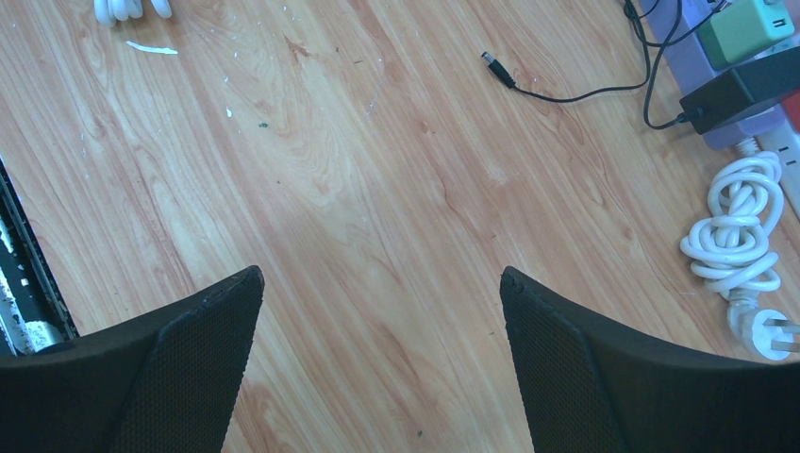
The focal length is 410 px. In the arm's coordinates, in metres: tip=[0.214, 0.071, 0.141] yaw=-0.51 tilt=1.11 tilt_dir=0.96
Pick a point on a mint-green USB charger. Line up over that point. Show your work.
Mint-green USB charger: at (751, 25)
Spot straight below the gripper: (346, 297)
Gap right in the image ≈ 0.284 m
Gap up in the image ≈ 0.198 m
Image right, in the arm's axes = (cos(yaw), sin(yaw)) = (cos(-0.51), sin(-0.51)) = (0.873, -0.488)
Image up, in the arm's axes = (-sin(yaw), cos(yaw)) = (0.488, 0.873)
Move = gap right * image right + gap up * image up = 0.284 * (0.873, -0.488) + 0.198 * (0.488, 0.873) = (0.345, 0.034) m
New position = tip + move = (0.214, 0.071) + (0.345, 0.034) = (0.559, 0.105) m
Distance to move = sqrt(0.345^2 + 0.034^2) = 0.347 m
Already lined up (within 0.02 m)? 0.347 >= 0.02, so no
